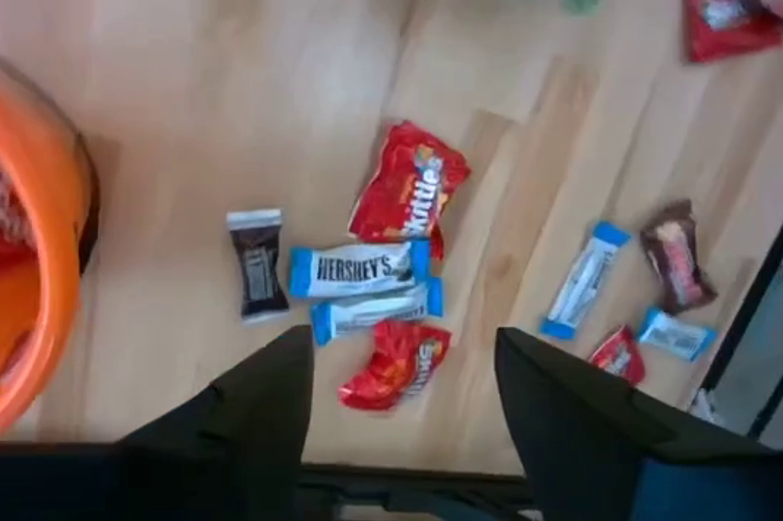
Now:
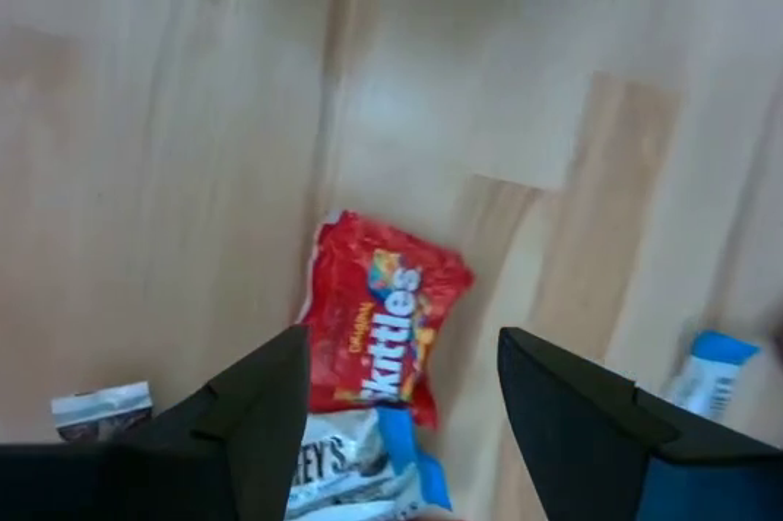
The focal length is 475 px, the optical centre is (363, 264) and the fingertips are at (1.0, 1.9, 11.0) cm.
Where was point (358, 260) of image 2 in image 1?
[409, 149]
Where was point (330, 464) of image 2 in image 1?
[381, 270]
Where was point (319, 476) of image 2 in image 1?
[374, 276]
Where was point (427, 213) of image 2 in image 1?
[449, 128]
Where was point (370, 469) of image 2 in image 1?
[402, 276]
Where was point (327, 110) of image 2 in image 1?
[400, 61]
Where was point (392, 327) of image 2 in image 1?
[425, 190]
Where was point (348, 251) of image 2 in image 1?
[404, 143]
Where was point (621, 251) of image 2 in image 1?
[558, 167]
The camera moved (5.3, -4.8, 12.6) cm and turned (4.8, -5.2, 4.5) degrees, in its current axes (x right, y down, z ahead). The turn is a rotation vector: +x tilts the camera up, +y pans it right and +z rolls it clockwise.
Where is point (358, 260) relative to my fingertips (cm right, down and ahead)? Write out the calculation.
In image 1: (409, 149)
Lens distortion: small
Corrected for the turn = (409, 149) rotated by (-4.8, 5.2, -4.5) degrees = (444, 184)
Shift in x = 444 - 358 = 86 px
Pixels from centre = 444 - 363 = 81 px
Depth = (focal length * move right - pixels from centre * move ahead) / shift = (475 * 5.3 - 81 * 12.6) / 86 = (2517.5 - 1020.6) / 86 = 1496.9 / 86 = 17.4 cm
Right of the camera = (x - centre x) * depth / focal length = (358 - 363) * 17.4 / 475 = -0.2 cm
Down from the camera = (y - centre y) * depth / focal length = (260 - 264) * 17.4 / 475 = -0.1 cm
Offset = (right, down, depth) - fingertips = (-0.2, -0.1, 17.4) - (1.0, 1.9, 11.0) = (-1.2, -2.0, 6.4) cm
Between the fingers? no
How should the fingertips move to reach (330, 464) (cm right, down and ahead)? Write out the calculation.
In image 1: (381, 270)
Lens distortion: small
Corrected for the turn = (381, 270) rotated by (-4.8, 5.2, -4.5) degrees = (427, 307)
Shift in y = 307 - 464 = -157 px
Pixels from centre = 307 - 264 = 43 px
Depth = (focal length * move down - pixels from centre * move ahead) / shift = (475 * (-4.8) - 43 * 12.6) / (-157) = (-2280 - 541.8) / (-157) = -2821.8 / (-157) = 18.0 cm
Right of the camera = (x - centre x) * depth / focal length = (330 - 363) * 18.0 / 475 = -1.3 cm
Down from the camera = (y - centre y) * depth / focal length = (464 - 264) * 18.0 / 475 = 7.6 cm
Offset = (right, down, depth) - fingertips = (-1.3, 7.6, 18.0) - (1.0, 1.9, 11.0) = (-2.3, 5.7, 7.0) cm
Between the fingers? no
